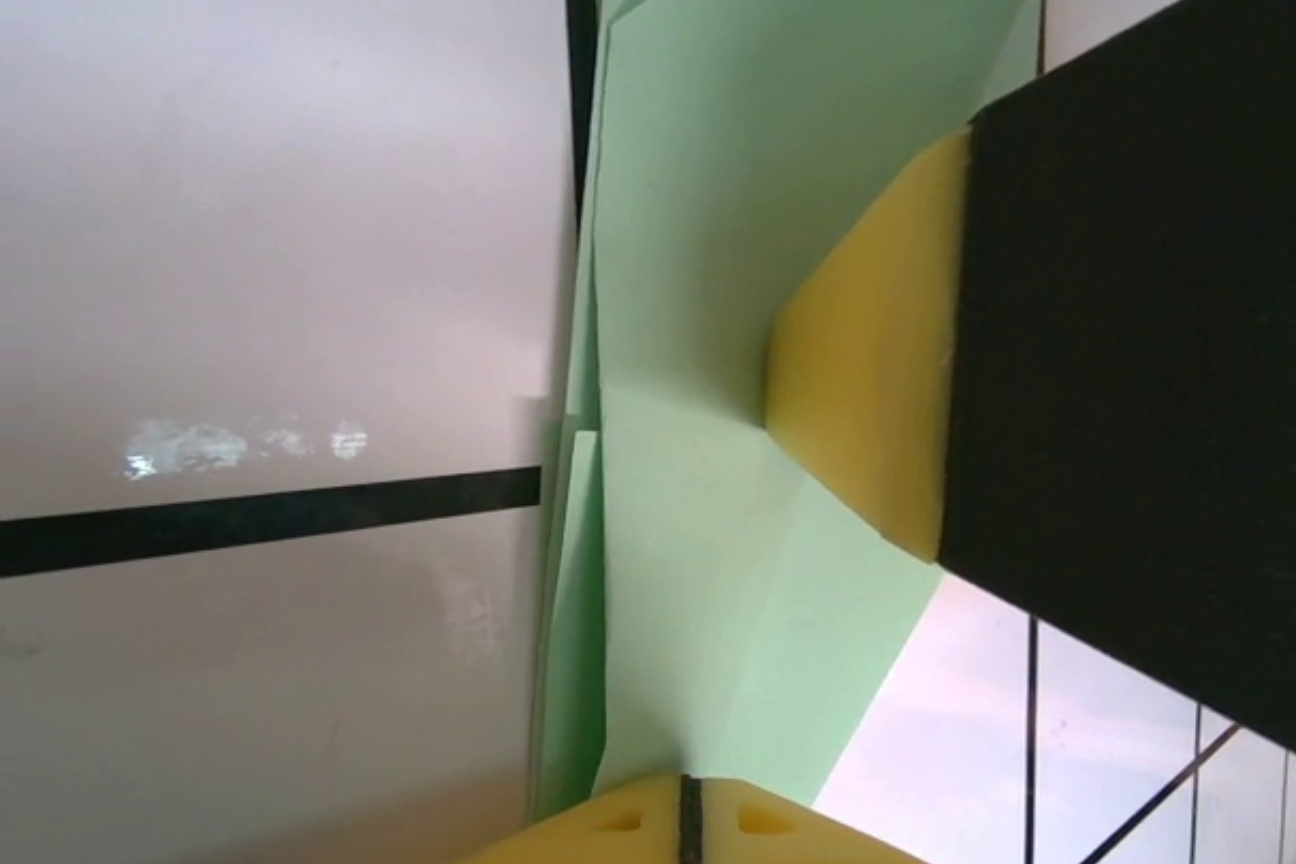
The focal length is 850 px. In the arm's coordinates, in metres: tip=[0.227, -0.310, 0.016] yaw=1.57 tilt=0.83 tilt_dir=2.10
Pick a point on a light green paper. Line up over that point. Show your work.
Light green paper: pixel (761, 114)
Where the gripper would land: (643, 797)
Offset right in the picture ≈ 0.017 m
Offset up in the picture ≈ 0.082 m
Picture right, in the arm's axes = (cos(yaw), sin(yaw)) = (cos(1.57), sin(1.57)) = (0.001, 1.000)
Picture up, in the arm's axes = (-sin(yaw), cos(yaw)) = (-1.000, 0.001)
Move = offset right × picture right + offset up × picture up = 0.017 × (0.001, 1.000) + 0.082 × (-1.000, 0.001) = (-0.082, 0.017) m
Goal = tip + move = (0.227, -0.310) + (-0.082, 0.017) = (0.145, -0.293) m
Distance to move = √((-0.082)² + 0.017²) = 0.084 m
Lined up to begin with (within 0.02 m)? 0.084 ≥ 0.02, so no
